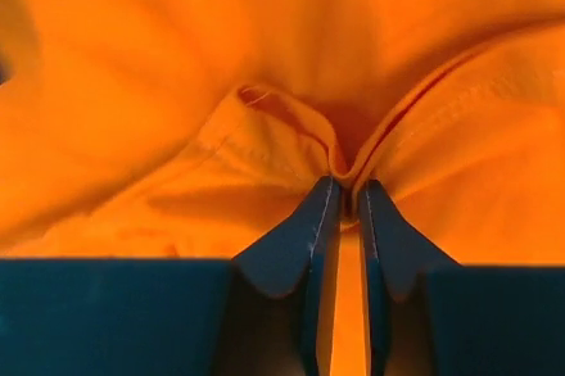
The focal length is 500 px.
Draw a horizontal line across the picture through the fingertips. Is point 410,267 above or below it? Below
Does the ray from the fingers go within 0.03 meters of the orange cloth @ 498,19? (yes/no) No
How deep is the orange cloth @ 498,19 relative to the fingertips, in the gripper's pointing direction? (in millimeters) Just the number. 35
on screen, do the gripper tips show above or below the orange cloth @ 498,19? Below
